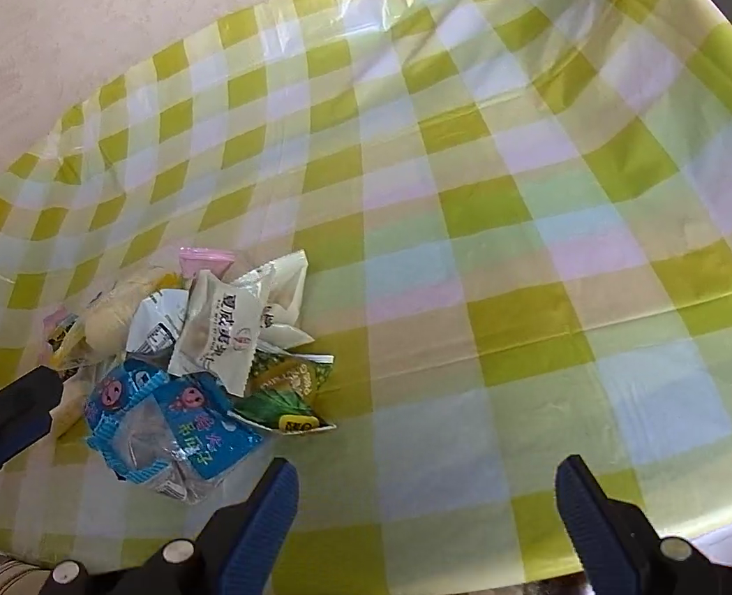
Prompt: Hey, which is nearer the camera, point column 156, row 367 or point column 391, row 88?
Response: Point column 156, row 367

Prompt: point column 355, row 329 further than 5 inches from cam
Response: Yes

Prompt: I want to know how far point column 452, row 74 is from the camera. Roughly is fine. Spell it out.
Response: Fifteen inches

